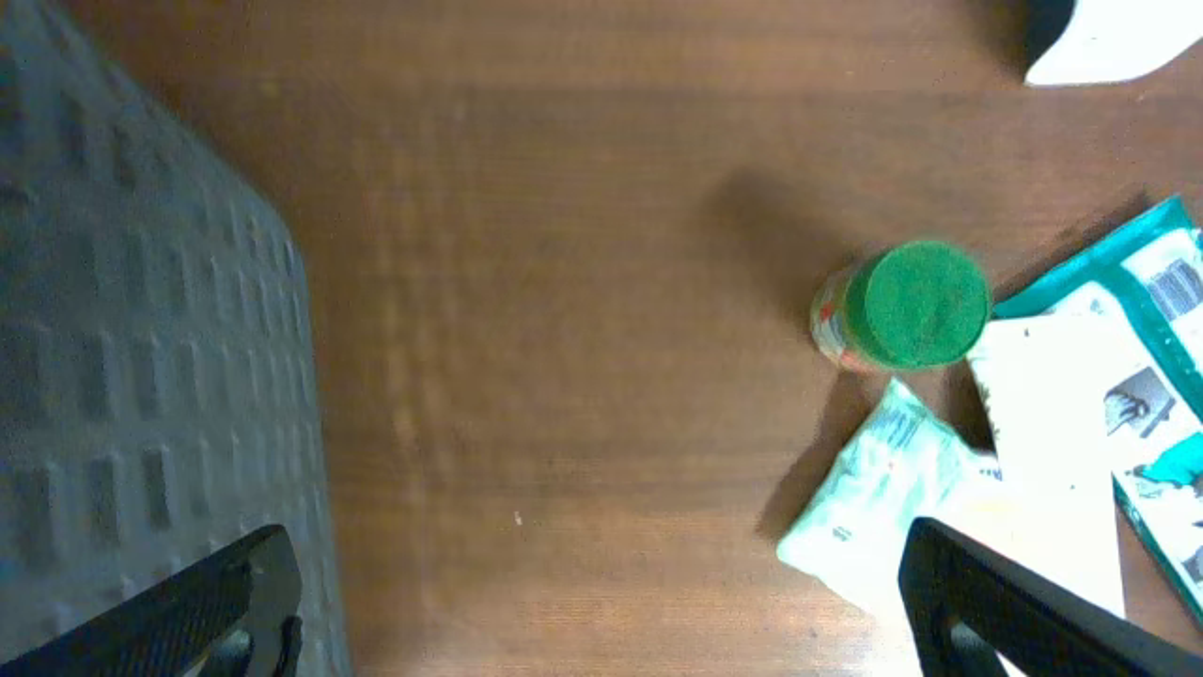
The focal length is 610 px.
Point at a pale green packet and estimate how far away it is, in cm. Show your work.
Pixel: (905, 463)
Edges: (833, 590), (948, 425)
Size in pixels = sqrt((948 - 833)**2 + (590 - 425)**2) = 201 px
Physical size ~ 12.0 cm
Distance from the camera = focal length * physical size / size in pixels = 610 * 12.0 / 201 = 36.4 cm
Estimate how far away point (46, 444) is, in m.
0.156
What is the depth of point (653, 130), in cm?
40.9
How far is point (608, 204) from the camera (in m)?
0.404
